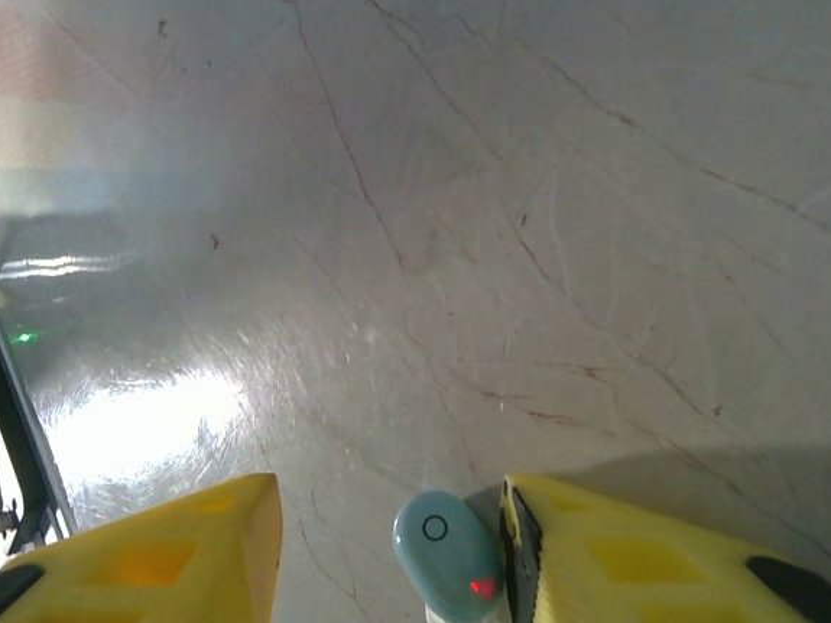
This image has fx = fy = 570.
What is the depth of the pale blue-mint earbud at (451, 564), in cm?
9.7
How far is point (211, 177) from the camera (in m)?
0.144
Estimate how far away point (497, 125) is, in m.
0.089
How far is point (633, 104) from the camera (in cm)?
7.5
